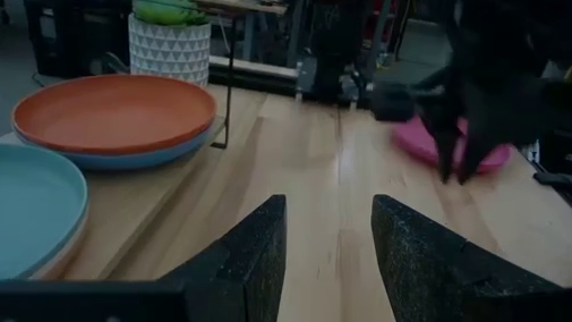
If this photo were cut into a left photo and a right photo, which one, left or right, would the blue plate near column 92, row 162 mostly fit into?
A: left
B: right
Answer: A
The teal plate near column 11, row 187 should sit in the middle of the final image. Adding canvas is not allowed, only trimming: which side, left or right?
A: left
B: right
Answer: B
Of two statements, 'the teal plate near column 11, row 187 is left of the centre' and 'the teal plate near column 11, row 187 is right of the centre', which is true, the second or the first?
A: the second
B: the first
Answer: B
